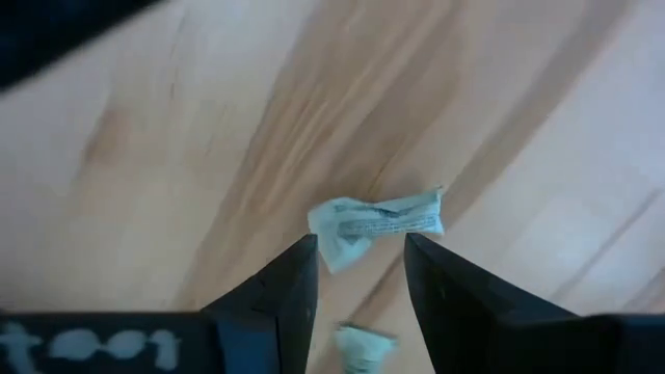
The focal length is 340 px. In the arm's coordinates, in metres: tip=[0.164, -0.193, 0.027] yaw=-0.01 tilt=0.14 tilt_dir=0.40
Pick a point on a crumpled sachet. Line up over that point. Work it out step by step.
Crumpled sachet: at (376, 220)
Where the gripper would land: (349, 213)
Error right in the picture ≈ 0.012 m
Error up in the picture ≈ -0.004 m
Picture right, in the arm's axes = (cos(yaw), sin(yaw)) = (cos(-0.01), sin(-0.01)) = (1.000, -0.010)
Picture up, in the arm's axes = (-sin(yaw), cos(yaw)) = (0.010, 1.000)
Move = error right × picture right + error up × picture up = 0.012 × (1.000, -0.010) + (-0.004) × (0.010, 1.000) = (0.012, -0.004) m
New position = tip + move = (0.164, -0.193) + (0.012, -0.004) = (0.176, -0.197) m
Length of the move = √(0.012² + (-0.004)²) = 0.013 m
Lined up already (within 0.02 m)? 0.013 < 0.02, so yes
